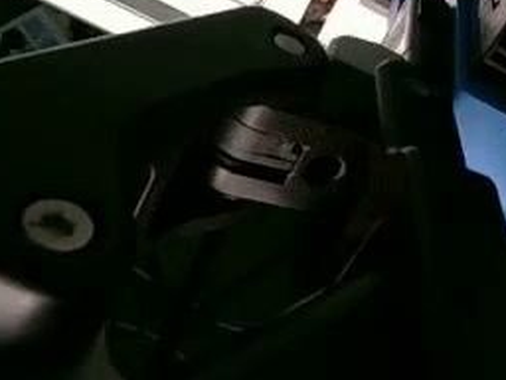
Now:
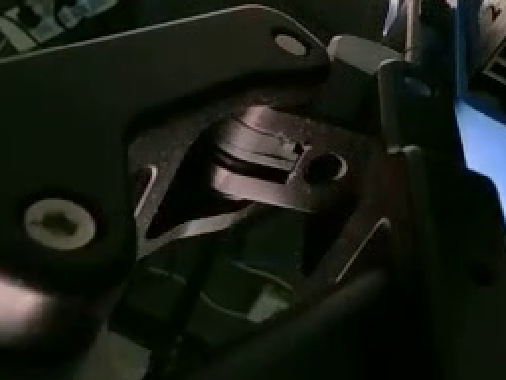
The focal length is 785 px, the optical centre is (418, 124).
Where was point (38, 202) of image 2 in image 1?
on the gripper
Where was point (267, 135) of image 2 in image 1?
moved
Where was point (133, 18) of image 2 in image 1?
hidden
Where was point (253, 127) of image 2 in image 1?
moved
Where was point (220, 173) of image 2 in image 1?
moved
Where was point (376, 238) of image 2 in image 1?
on the gripper
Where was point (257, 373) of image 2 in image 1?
on the gripper
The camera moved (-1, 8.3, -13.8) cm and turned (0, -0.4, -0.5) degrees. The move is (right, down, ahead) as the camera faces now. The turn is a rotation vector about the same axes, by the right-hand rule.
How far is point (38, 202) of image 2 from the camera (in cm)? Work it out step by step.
Same point in image 1: it moves with the camera, so can't triangulate
Estimated depth: about 7.0 cm
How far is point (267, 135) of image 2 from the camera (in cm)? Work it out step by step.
Same point in image 1: it moved, so can't triangulate
Estimated depth: about 10.6 cm
